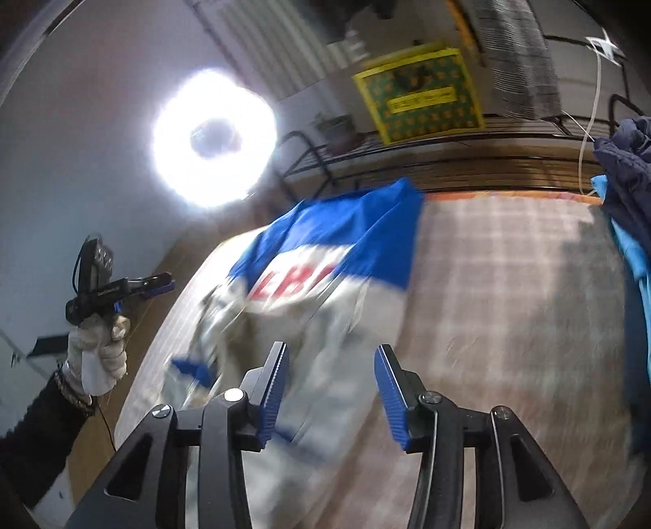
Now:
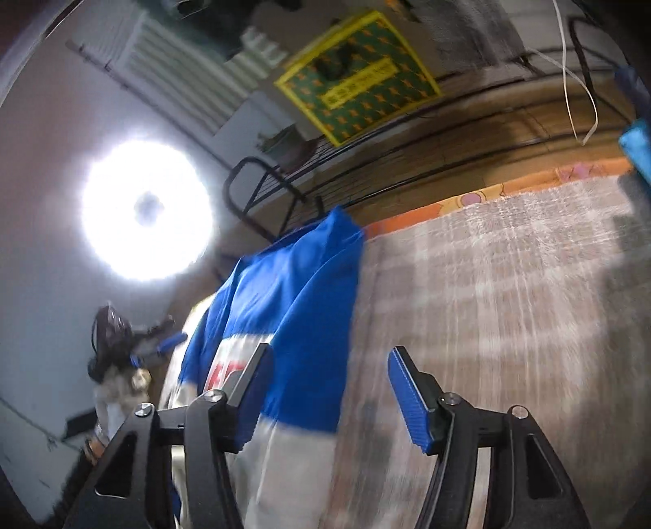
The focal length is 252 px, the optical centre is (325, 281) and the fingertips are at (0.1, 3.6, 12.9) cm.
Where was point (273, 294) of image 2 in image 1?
[344, 222]
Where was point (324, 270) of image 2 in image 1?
[393, 213]
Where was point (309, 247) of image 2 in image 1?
[378, 198]
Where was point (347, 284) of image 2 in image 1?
[410, 230]
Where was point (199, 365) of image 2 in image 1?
[250, 270]
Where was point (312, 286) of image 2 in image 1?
[383, 223]
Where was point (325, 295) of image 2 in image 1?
[393, 232]
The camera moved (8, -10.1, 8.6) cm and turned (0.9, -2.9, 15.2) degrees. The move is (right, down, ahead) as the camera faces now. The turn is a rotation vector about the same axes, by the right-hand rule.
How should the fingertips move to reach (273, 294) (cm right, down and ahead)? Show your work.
Same point in image 1: (344, 222)
Lens distortion: small
Without the rotation = (344, 222) rotated by (-0.9, 2.9, -15.2) degrees = (341, 221)
Disparity in y = 221 − 294 = -73 px
Pixels from centre = 221 − 281 = -60 px
Depth = (focal length × move down − pixels from centre × move ahead) / disparity = (252 × (-10.1) − (-60) × 8.6) / (-73) = (-2545.2 − (-516)) / (-73) = -2029.2 / (-73) = 27.8 cm
Right of the camera ≈ -5.9 cm
Down from the camera ≈ 1.5 cm
From the fingertips = (right, down, depth) − fingertips = (-5.9, 1.5, 27.8) − (0.1, 3.6, 12.9) = (-6.0, -2.1, 14.9) cm
Between the fingers? no
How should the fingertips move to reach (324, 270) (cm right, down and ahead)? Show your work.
Same point in image 1: (393, 213)
Lens distortion: too large to triangulate
Estimated depth ≈ 20.2 cm
Right of the camera = (x − centre x) × depth / focal length = (324 − 325) × 20.2 / 252 = -0.1 cm
Down from the camera = (y − centre y) × depth / focal length = (270 − 281) × 20.2 / 252 = -0.9 cm
From the fingertips = (right, down, depth) − fingertips = (-0.1, -0.9, 20.2) − (0.1, 3.6, 12.9) = (-0.2, -4.5, 7.3) cm
Between the fingers? no
